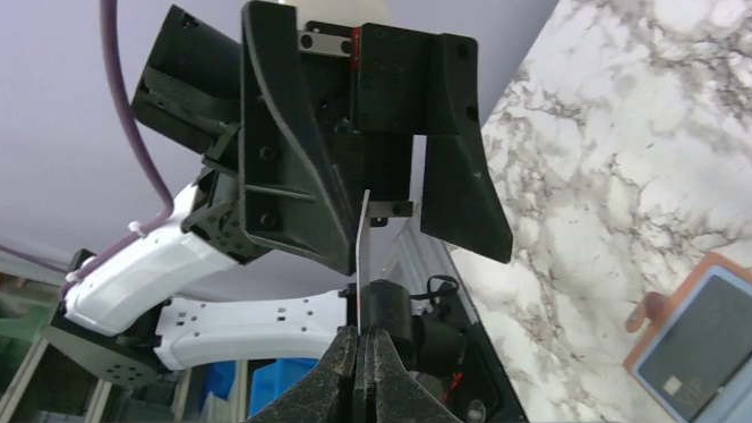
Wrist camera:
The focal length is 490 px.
What is the depth value of the black VIP credit card?
about 12.0 in
Measure longest side of the black VIP credit card.
about 3.3 in
Not the length, the width: how wide is the black VIP credit card?
about 1.9 in
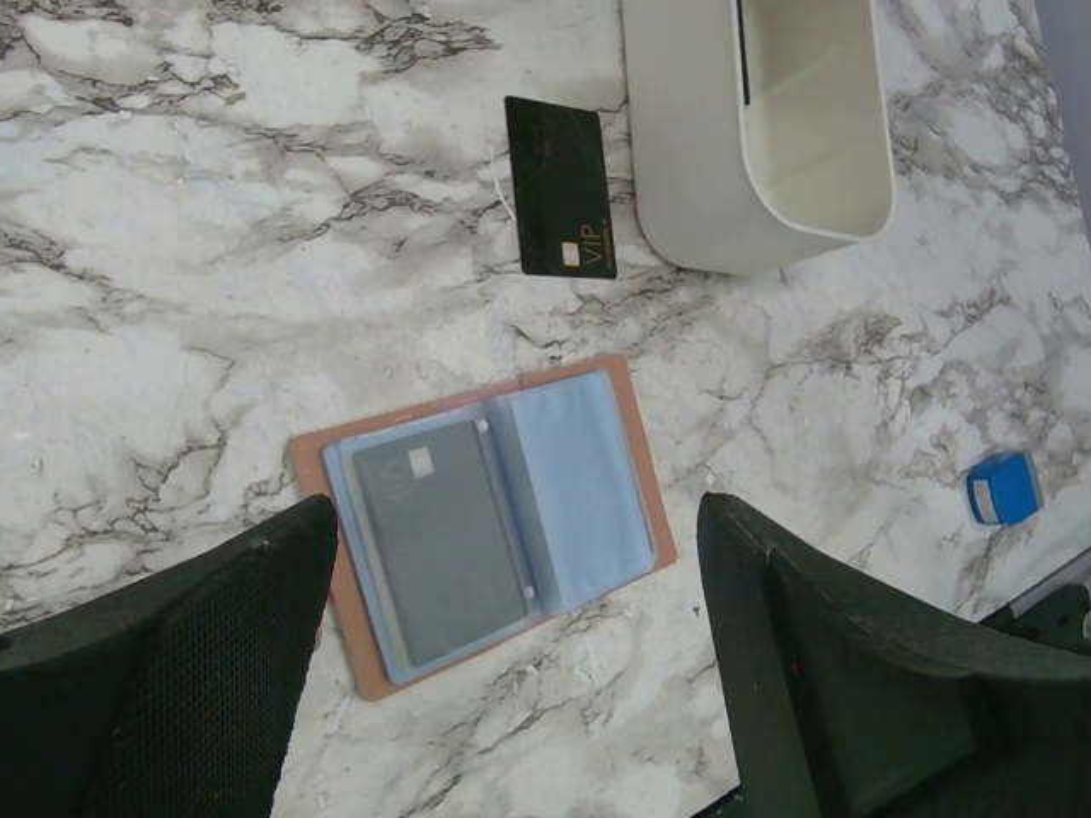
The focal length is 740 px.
What is the depth value of the black VIP card seen at <558, 152>?
about 13.9 in
Measure longest side of the dark grey card seen at <442, 541>.
about 3.3 in
Not the length, the width: how wide is the dark grey card seen at <442, 541>?
about 2.1 in
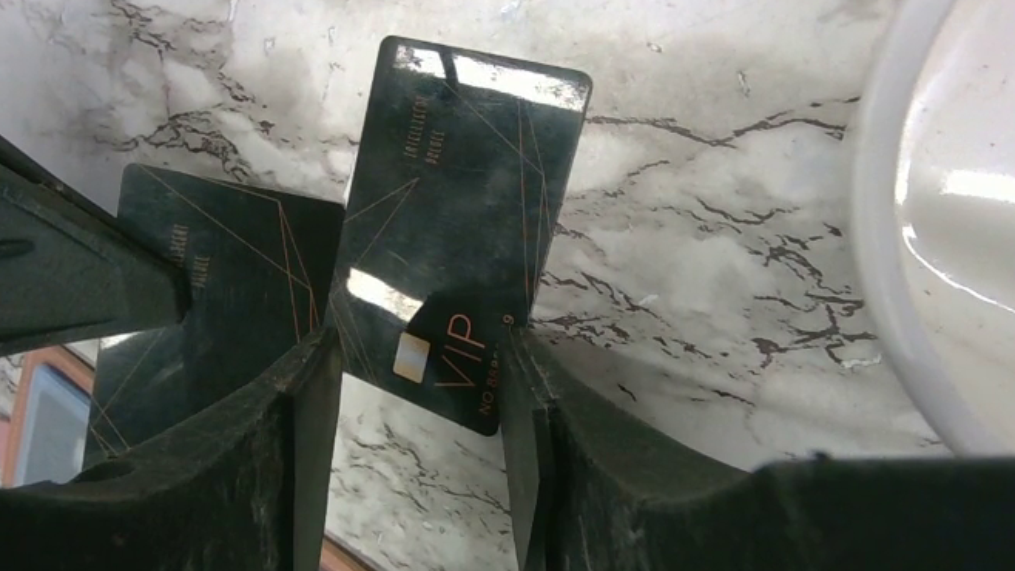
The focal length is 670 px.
What is the depth value of the black VIP card seen at <475, 114>?
about 6.0 in
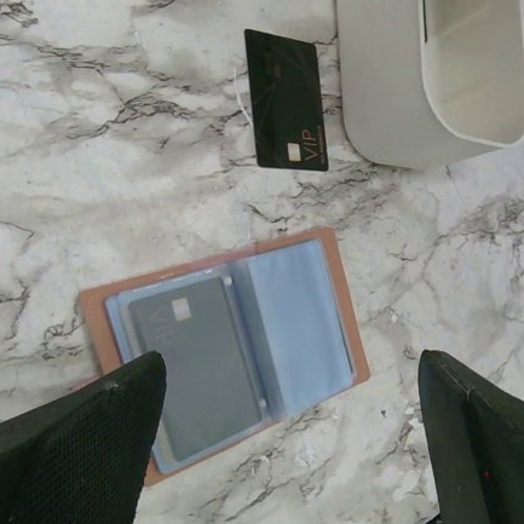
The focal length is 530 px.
What is the depth value of the black card seen at <281, 57>?
about 13.0 in
